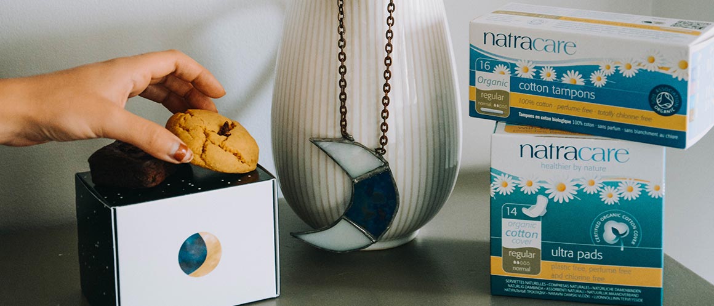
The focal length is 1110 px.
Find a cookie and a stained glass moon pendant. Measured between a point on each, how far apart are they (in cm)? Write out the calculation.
Cookie: at (215, 141), depth ≈ 66.0 cm
Stained glass moon pendant: at (362, 201), depth ≈ 69.0 cm
Gap across the image ≈ 9.5 cm
Depth gap = 69.0 - 66.0 = 3.0 cm
Straight-line distance = √(gap across the image² + depth gap²) = √(9.5² + 3.0²) = 10.0 cm
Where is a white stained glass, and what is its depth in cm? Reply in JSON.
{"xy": [338, 237], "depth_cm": 70.8}
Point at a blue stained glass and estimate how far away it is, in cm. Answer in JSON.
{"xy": [373, 203], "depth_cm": 69.0}
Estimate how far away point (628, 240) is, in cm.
64.1
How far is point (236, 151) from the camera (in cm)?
66.3
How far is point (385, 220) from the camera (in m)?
0.696
